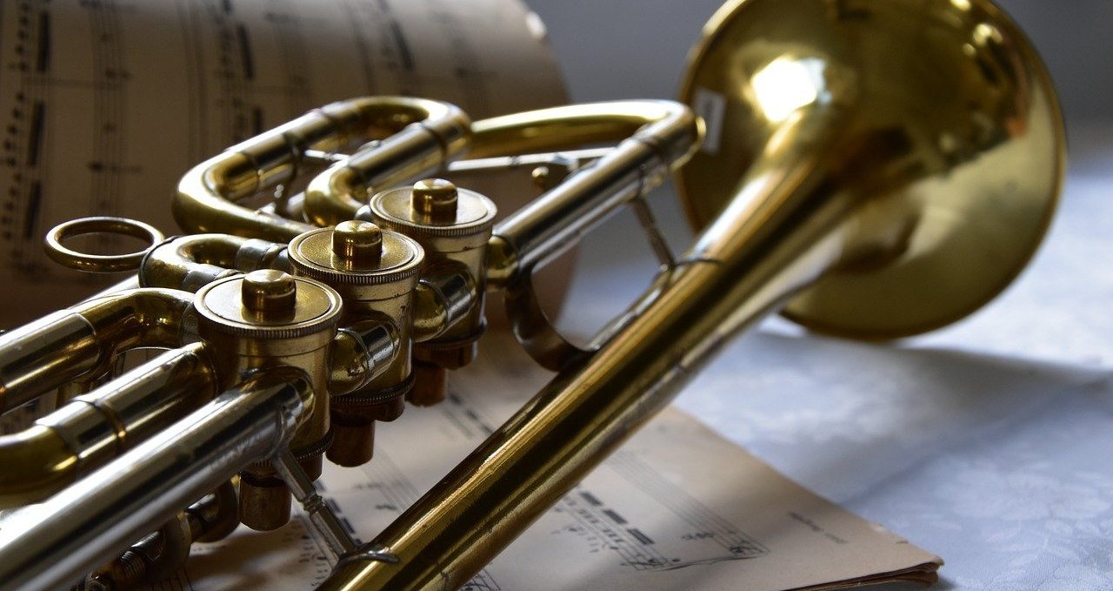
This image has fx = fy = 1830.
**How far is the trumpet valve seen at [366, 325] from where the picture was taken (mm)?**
Its depth is about 395 millimetres.

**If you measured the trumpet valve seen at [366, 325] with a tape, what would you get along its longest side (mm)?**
About 52 millimetres, I think.

